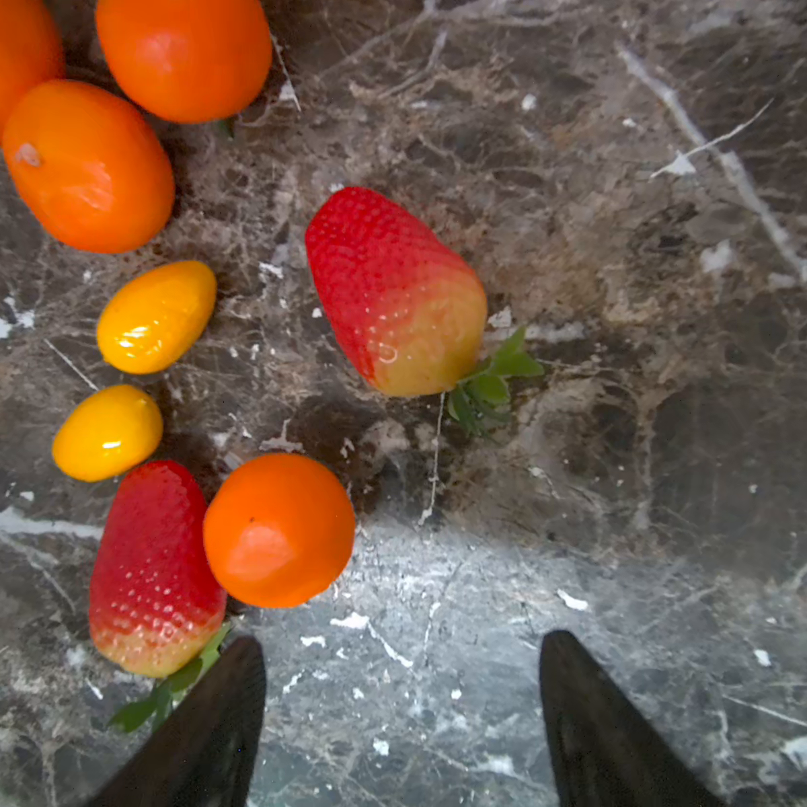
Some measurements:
### Is pulling the strawberry at x=156, y=615 to the right in the photo a way to move it away from the tangerine at x=281, y=516?
no

### If you listed the objects in the order a Hebrew reader scans a line, which comes last, the strawberry at x=156, y=615 or the tangerine at x=281, y=516?
the strawberry

